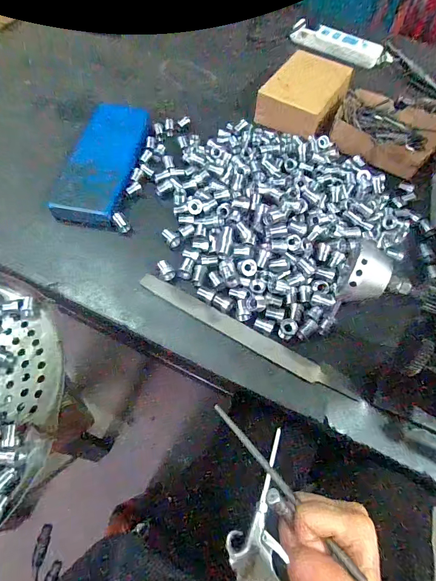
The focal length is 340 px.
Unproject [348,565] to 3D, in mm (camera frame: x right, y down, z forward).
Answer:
(89, 187, 233)

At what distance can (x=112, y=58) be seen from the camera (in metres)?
0.707

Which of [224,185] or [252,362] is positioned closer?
[252,362]

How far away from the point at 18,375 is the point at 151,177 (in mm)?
338

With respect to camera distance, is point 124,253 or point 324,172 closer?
point 124,253

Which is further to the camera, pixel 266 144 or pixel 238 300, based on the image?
pixel 266 144

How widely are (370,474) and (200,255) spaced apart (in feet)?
1.073

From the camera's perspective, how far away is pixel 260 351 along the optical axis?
420 mm

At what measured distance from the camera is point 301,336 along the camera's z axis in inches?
16.77

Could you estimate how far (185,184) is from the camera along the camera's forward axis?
20.82 inches

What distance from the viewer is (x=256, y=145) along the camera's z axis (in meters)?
0.580

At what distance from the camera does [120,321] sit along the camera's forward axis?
1.428 ft

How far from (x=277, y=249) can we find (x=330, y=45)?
0.623 metres

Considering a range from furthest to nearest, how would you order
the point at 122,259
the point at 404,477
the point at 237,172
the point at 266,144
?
the point at 266,144
the point at 237,172
the point at 122,259
the point at 404,477

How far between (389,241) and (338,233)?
0.283 feet

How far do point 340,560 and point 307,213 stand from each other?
1.290 feet

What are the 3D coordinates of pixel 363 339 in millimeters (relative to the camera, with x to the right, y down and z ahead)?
(173, 58, 410)

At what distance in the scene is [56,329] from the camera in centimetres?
45.9

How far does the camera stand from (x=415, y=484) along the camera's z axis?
369 millimetres

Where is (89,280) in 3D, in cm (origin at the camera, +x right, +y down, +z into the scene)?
(-17.1, -1.3, 45.8)

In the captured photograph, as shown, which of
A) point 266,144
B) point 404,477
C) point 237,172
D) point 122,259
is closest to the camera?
point 404,477

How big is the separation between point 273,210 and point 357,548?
1.207ft

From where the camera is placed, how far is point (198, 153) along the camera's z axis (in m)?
0.555
